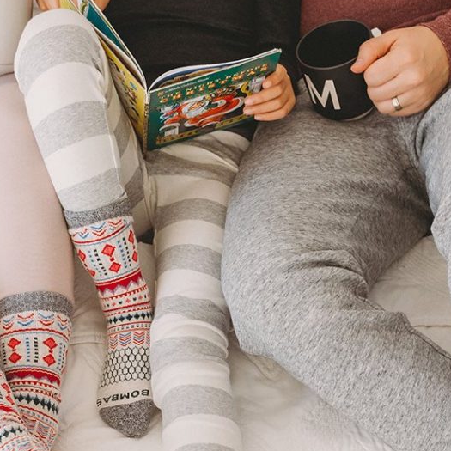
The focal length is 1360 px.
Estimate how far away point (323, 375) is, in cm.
126.1
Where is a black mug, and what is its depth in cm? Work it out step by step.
Position in the image: (335, 69)
Opposite edges: (330, 22), (341, 119)
Span in pixels = √((341 - 330)² + (119 - 22)²) = 98 px
True span ≈ 9.8 cm
Depth = focal length × true span / span in pixels = 1360 × 9.8 / 98 = 136.0 cm
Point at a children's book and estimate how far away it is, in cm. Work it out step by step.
Position in the image: (175, 87)
Opposite edges: (59, 3), (252, 118)
Span in pixels = √((252 - 59)² + (118 - 3)²) = 225 px
True span ≈ 22.4 cm
Depth = focal length × true span / span in pixels = 1360 × 22.4 / 225 = 135.4 cm
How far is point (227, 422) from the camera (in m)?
1.289
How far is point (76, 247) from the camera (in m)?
1.350
